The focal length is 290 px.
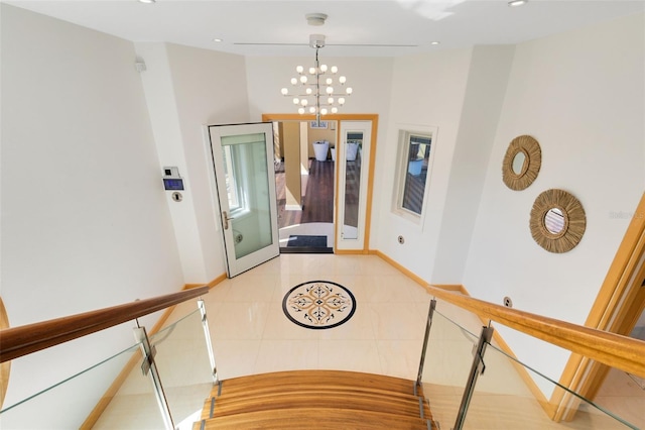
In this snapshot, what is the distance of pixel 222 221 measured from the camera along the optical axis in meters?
3.97

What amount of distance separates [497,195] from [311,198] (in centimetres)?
523

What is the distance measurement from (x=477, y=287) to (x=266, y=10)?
361cm

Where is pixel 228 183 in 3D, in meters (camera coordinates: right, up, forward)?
(-1.32, 0.44, 4.10)

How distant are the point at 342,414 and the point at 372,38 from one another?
308cm

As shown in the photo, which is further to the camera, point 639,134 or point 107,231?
point 107,231

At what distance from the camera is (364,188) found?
14.8 ft

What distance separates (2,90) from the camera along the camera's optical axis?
1.75 metres

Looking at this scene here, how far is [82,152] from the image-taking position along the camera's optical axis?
91.4 inches

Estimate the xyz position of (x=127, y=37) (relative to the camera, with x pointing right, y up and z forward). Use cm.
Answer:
(-183, 166, 276)

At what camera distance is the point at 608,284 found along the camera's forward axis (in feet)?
6.43

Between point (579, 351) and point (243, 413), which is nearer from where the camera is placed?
point (579, 351)

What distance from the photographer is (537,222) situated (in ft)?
8.52

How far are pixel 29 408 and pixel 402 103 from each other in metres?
4.34

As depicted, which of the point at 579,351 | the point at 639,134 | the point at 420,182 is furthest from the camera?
the point at 420,182

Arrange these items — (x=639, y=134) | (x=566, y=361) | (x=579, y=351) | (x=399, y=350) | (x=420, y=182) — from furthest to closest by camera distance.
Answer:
(x=420, y=182) > (x=399, y=350) > (x=566, y=361) > (x=639, y=134) > (x=579, y=351)

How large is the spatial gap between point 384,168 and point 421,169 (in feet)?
1.78

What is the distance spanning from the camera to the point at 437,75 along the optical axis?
10.9 feet

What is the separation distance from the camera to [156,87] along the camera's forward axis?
3068 millimetres

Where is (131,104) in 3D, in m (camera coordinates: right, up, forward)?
(-1.89, 1.09, 2.90)

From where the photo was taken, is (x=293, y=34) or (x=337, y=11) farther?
(x=293, y=34)

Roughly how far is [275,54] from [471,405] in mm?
3905

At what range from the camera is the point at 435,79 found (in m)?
3.34
